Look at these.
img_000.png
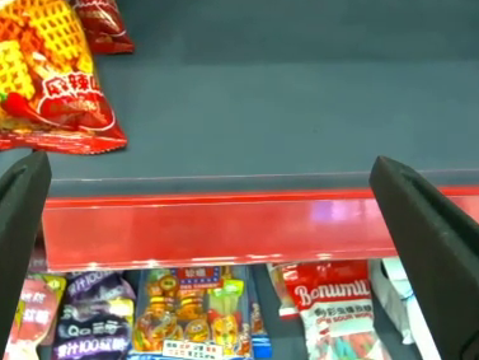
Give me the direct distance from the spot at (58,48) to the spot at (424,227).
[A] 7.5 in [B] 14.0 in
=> A
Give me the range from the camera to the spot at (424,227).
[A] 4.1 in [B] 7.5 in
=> A
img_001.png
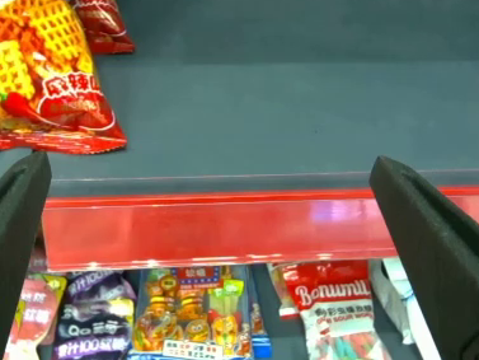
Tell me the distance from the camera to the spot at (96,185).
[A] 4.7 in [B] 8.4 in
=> B
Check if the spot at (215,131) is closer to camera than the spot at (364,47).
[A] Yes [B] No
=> A
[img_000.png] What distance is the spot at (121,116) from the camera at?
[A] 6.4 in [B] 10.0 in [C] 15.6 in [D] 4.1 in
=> B
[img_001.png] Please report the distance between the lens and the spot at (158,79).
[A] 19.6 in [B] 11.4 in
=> B
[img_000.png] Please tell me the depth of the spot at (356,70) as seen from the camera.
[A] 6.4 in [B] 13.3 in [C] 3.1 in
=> B
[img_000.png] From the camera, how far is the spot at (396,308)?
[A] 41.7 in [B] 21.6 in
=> B
